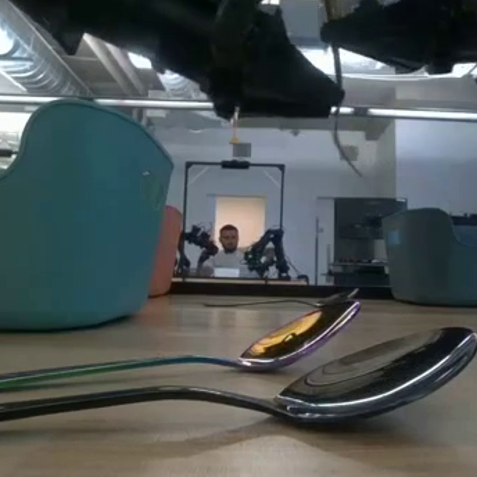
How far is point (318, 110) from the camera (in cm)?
37.6
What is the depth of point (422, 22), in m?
0.31
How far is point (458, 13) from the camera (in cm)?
28.7
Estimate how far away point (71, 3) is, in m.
0.32
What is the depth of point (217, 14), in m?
0.26
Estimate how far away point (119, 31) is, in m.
0.33
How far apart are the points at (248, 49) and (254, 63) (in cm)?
1.0
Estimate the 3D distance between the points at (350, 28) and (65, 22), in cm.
20.5
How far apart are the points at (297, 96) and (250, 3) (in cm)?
8.1
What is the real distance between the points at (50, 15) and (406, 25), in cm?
25.6
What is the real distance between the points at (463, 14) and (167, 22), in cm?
19.9
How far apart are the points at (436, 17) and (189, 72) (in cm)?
17.9
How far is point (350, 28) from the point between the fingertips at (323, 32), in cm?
2.1
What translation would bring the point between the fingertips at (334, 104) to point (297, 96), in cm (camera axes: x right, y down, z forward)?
-3.1, 0.3, -3.4
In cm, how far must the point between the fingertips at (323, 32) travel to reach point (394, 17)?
5.2
